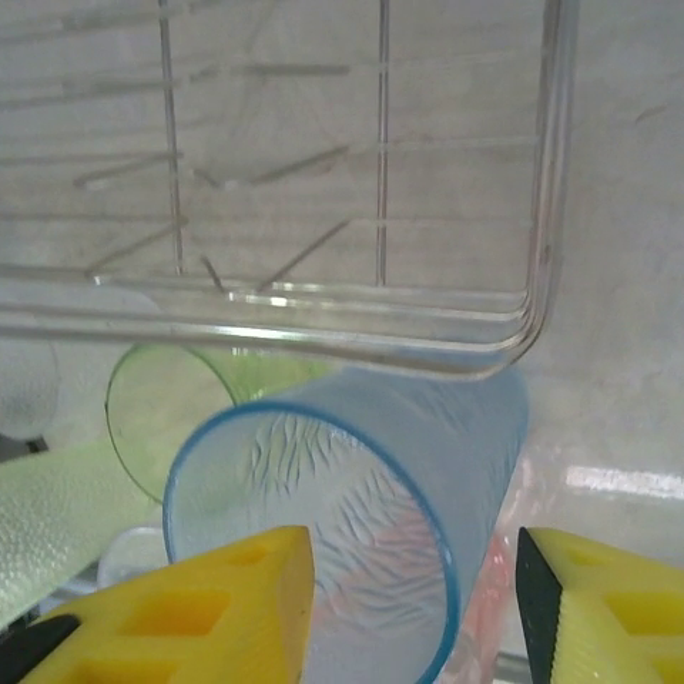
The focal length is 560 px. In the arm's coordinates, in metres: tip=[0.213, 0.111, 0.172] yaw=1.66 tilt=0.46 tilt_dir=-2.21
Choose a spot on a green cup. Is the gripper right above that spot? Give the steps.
Green cup: at (164, 391)
Spot straight below the gripper: (544, 369)
Error right in the picture ≈ -0.166 m
Error up in the picture ≈ -0.012 m
Picture right, in the arm's axes = (cos(yaw), sin(yaw)) = (cos(1.66), sin(1.66)) = (-0.089, 0.996)
Picture up, in the arm's axes = (-sin(yaw), cos(yaw)) = (-0.996, -0.089)
Move = error right × picture right + error up × picture up = -0.166 × (-0.089, 0.996) + (-0.012) × (-0.996, -0.089) = (0.027, -0.164) m
Goal = tip + move = (0.213, 0.111) + (0.027, -0.164) = (0.240, -0.053) m
Length of the move = √(0.027² + (-0.164)²) = 0.166 m
Lined up (within 0.02 m)? 0.166 ≥ 0.02, so no
